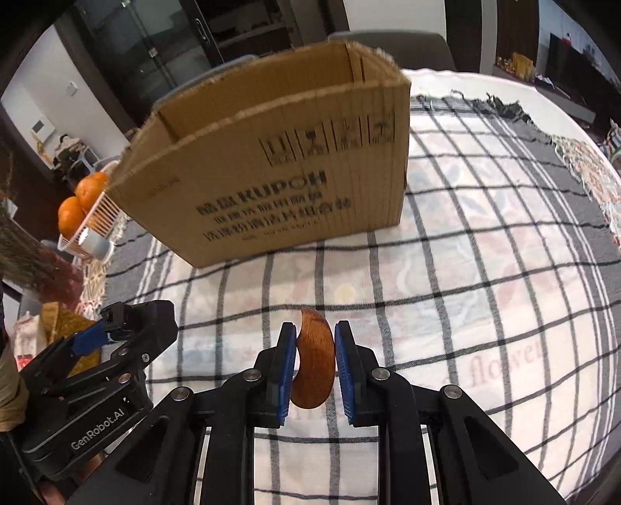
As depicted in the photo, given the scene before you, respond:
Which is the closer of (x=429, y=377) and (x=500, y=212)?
(x=429, y=377)

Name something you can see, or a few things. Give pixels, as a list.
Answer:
- round table (485,84)

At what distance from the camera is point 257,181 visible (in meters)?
0.156

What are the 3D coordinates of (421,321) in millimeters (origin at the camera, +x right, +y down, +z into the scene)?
(91, 46, 185)

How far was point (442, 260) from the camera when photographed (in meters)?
0.203

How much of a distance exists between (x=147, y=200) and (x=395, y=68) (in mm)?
203

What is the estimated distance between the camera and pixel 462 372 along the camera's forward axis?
157mm

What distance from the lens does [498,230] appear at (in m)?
0.200

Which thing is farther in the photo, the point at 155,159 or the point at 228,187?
the point at 228,187

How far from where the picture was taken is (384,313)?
7.71 inches

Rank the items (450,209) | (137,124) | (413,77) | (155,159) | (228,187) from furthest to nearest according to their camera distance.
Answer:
(137,124) > (413,77) > (450,209) > (228,187) > (155,159)

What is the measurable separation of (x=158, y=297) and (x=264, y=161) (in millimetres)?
231

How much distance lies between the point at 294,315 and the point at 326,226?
86 millimetres

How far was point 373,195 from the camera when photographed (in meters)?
0.183

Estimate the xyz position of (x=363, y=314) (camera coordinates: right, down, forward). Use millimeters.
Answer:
(42, 40, 199)

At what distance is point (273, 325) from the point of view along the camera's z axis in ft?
0.698

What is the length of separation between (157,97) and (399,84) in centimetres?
176.5

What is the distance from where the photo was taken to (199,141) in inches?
4.64
